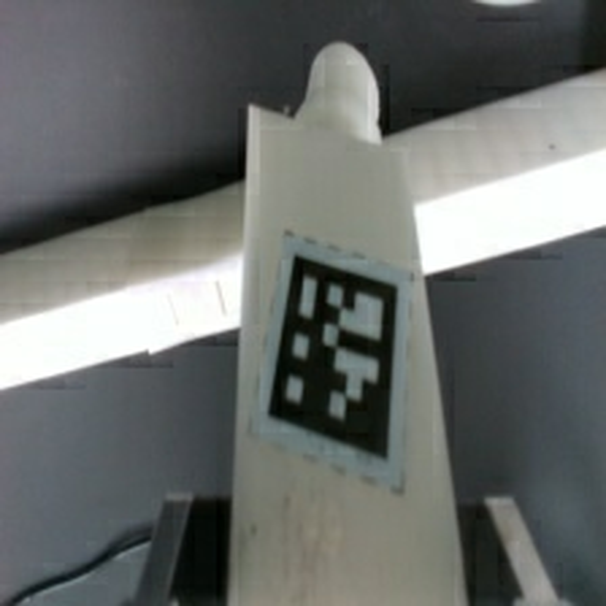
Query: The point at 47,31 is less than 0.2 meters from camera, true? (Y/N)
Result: Y
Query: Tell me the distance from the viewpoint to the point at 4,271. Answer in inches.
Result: 7.6 inches
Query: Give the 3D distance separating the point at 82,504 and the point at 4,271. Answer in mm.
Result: 120 millimeters
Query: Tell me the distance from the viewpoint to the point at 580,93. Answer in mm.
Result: 168 millimeters
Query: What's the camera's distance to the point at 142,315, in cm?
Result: 17.4 centimeters
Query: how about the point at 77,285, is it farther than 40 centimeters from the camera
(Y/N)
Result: N
